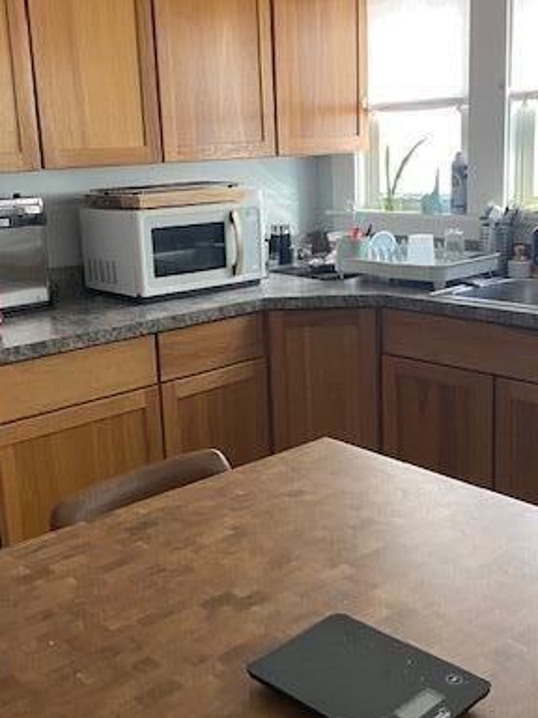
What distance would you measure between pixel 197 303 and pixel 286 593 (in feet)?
6.25

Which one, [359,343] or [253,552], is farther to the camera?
[359,343]

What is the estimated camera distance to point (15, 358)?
2.39m

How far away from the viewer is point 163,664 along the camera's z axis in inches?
35.8

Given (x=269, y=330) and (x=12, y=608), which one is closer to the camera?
(x=12, y=608)

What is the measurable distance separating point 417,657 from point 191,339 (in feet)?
6.51

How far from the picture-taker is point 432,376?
2808 mm

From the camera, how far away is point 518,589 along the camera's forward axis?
1.03 m

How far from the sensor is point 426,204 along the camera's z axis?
11.4ft

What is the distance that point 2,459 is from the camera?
2.43 m

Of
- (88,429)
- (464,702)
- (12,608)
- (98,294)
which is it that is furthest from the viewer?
(98,294)

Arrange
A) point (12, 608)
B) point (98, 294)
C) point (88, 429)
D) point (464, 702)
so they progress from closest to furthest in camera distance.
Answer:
1. point (464, 702)
2. point (12, 608)
3. point (88, 429)
4. point (98, 294)

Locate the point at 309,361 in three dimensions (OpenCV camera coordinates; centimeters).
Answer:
(13, 1, 301)

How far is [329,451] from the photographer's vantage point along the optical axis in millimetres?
1512

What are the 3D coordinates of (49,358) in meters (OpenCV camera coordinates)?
(-0.61, 0.00, 2.48)

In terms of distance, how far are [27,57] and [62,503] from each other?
169 cm

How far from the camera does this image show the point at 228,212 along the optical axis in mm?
3031

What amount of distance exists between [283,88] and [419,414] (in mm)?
1311

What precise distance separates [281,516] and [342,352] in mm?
1767

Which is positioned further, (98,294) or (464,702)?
(98,294)

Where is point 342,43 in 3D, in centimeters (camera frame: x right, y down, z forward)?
(28, -121, 346)

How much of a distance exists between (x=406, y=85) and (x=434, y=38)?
0.20m

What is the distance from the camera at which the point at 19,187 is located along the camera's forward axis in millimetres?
3027
